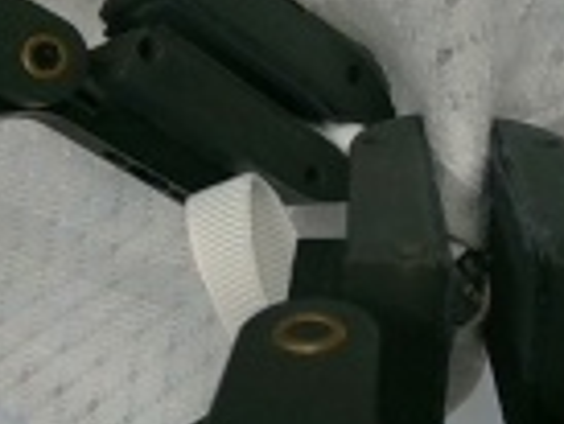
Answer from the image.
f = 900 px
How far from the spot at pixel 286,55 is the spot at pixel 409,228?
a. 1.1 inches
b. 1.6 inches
a
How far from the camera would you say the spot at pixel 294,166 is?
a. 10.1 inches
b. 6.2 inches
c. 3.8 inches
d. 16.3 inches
c
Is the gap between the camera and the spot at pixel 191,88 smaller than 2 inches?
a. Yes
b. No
b
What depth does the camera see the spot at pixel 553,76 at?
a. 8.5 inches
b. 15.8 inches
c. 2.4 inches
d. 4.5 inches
d
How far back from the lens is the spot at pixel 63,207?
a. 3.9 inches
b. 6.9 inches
b
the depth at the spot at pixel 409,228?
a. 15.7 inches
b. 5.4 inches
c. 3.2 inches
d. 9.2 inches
c
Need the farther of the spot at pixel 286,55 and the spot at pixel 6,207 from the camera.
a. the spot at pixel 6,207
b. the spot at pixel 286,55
a
